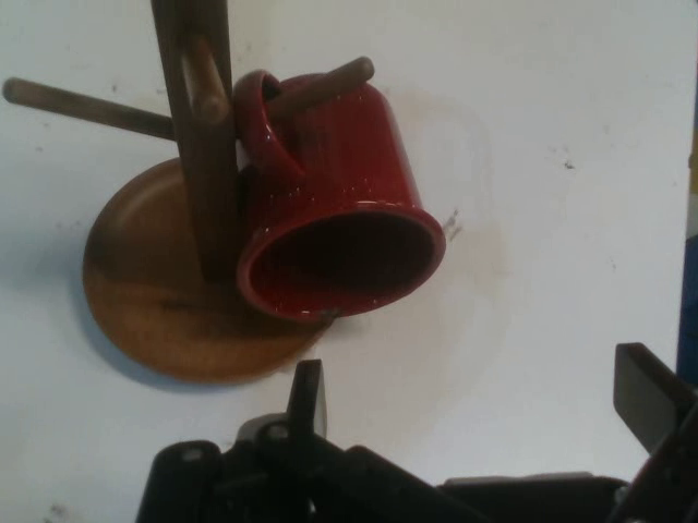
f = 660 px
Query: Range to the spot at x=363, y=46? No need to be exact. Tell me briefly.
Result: Looks like 19 inches.
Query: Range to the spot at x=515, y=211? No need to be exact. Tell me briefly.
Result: Looks like 17 inches.
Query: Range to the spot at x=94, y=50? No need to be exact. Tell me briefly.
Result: Looks like 18 inches.
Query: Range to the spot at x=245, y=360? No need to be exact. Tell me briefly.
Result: Looks like 14 inches.
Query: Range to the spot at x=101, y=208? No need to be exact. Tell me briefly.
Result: Looks like 16 inches.
